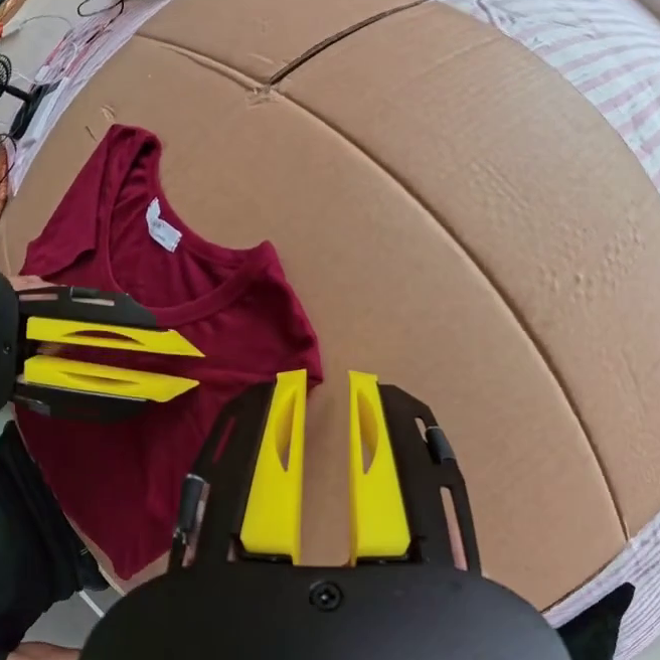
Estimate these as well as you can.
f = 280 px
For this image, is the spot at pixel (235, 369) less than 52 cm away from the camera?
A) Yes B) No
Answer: A
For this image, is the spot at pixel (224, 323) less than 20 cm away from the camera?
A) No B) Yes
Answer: A
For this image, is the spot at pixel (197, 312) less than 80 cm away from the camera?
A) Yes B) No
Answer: A
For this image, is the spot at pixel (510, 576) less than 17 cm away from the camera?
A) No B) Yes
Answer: A
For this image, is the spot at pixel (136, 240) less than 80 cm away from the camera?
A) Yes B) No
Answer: A
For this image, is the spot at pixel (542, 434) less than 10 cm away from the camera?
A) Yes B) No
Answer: B
